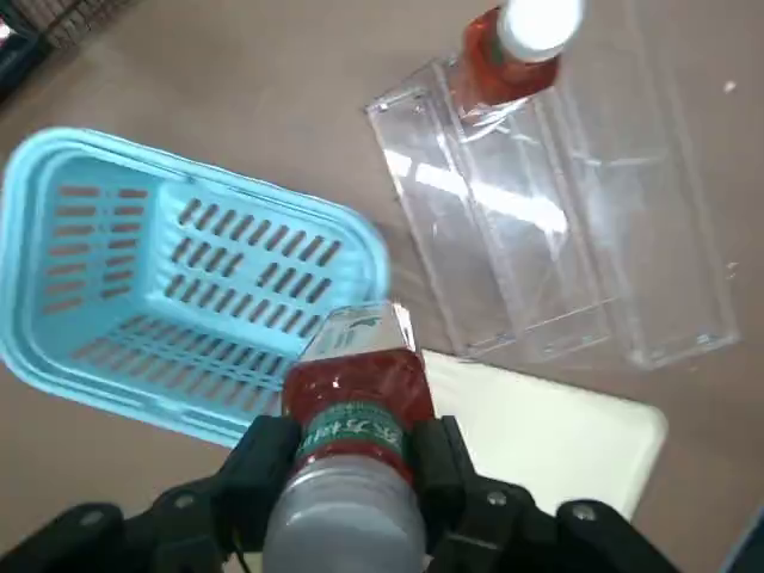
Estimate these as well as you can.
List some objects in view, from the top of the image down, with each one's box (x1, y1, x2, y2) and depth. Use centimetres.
clear plastic tray: [368, 0, 738, 368]; 53.3 cm
light blue plastic basket: [0, 129, 389, 445]; 57.2 cm
white cutting board: [425, 351, 667, 518]; 58.7 cm

